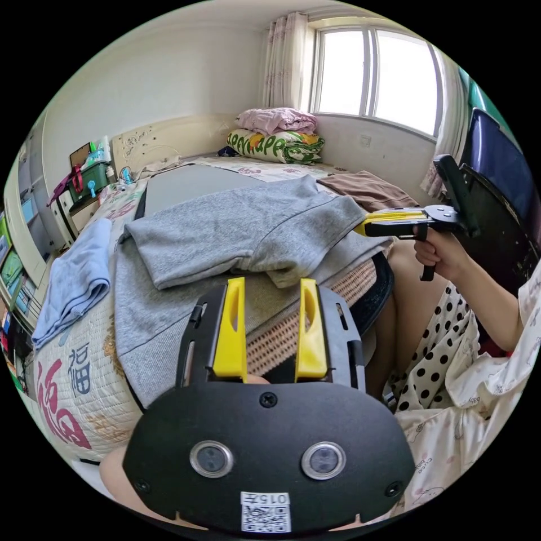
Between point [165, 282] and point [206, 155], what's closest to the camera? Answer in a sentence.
Point [165, 282] is closest.
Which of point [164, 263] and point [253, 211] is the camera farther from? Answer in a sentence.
That would be point [253, 211].
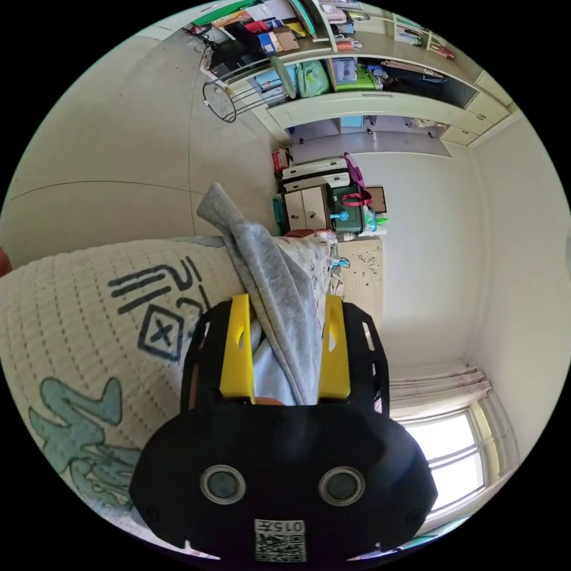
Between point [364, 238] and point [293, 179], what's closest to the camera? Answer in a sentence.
Point [293, 179] is closest.
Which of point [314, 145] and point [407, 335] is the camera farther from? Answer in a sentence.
That would be point [407, 335].
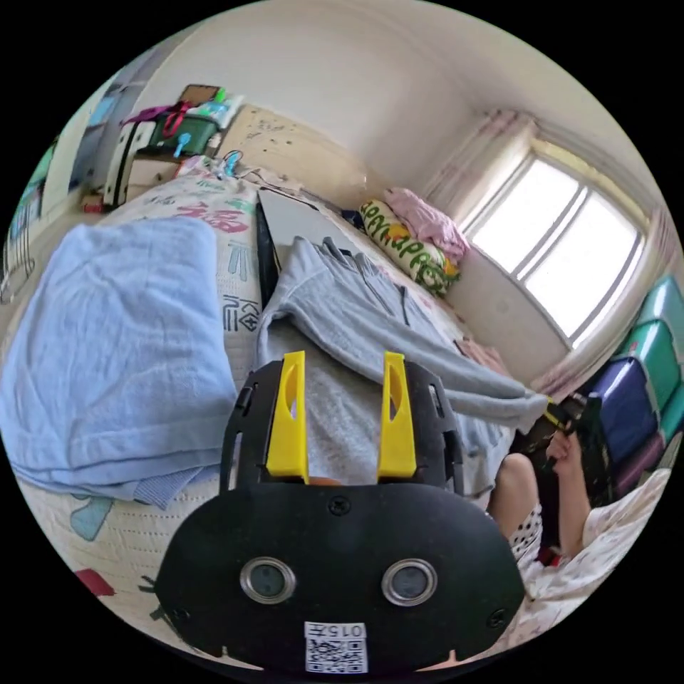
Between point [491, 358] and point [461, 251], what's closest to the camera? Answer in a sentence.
Point [491, 358] is closest.
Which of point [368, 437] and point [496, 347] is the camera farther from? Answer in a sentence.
That would be point [496, 347].
